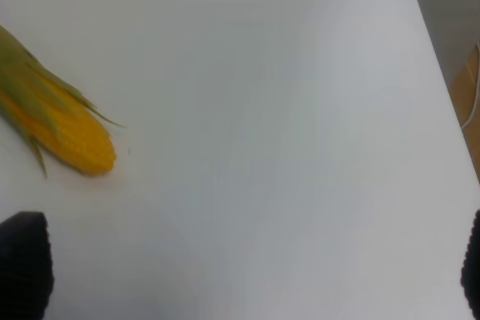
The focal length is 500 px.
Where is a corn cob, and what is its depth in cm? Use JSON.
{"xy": [47, 121], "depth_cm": 38.1}
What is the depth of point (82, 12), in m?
0.474
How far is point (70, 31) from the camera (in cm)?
46.1
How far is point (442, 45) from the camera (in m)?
1.059
